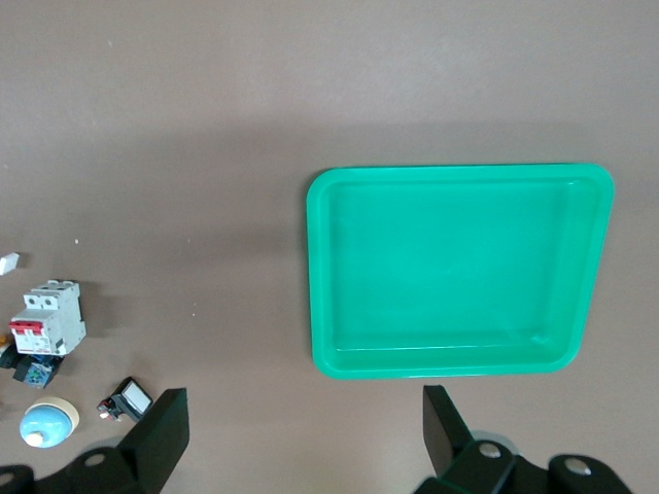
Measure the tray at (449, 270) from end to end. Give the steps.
Physical span ~ 33.2 cm
Edges: (309, 273), (596, 269)
Span in pixels = sqrt((596 - 309)**2 + (273 - 269)**2) = 287 px
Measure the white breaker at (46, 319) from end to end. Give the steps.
Physical span ~ 7.9 cm
Edges: (41, 286), (52, 354)
Span in pixels = sqrt((52 - 41)**2 + (354 - 286)**2) = 69 px
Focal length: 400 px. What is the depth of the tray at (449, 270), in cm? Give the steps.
Depth = focal length * physical span / span in pixels = 400 * 33.2 / 287 = 46.3 cm
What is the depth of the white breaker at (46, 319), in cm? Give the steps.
Depth = focal length * physical span / span in pixels = 400 * 7.9 / 69 = 45.8 cm
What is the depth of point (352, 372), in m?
0.496
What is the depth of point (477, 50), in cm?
39.7
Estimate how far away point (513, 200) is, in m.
0.450
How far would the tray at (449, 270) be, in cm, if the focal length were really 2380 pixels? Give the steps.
Depth = focal length * physical span / span in pixels = 2380 * 33.2 / 287 = 275.3 cm
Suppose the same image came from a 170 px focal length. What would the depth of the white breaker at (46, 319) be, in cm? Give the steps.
Depth = focal length * physical span / span in pixels = 170 * 7.9 / 69 = 19.5 cm
